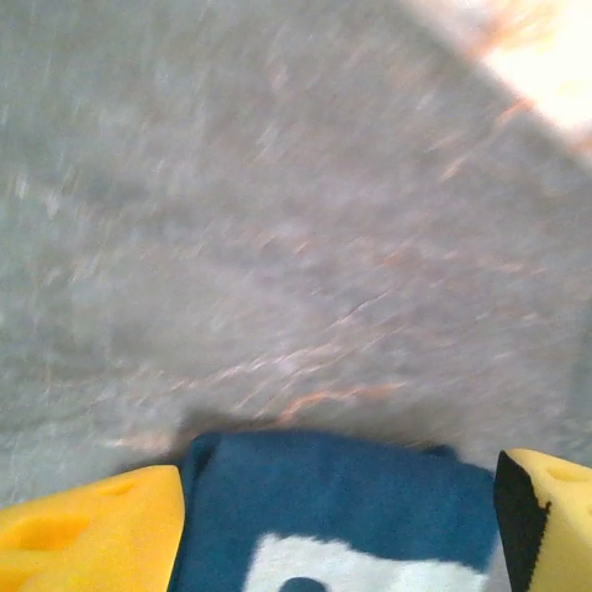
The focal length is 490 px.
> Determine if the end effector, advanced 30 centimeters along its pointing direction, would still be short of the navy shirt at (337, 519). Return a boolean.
False
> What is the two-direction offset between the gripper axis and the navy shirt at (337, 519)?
Right: 0.1 centimeters, then down: 15.5 centimeters
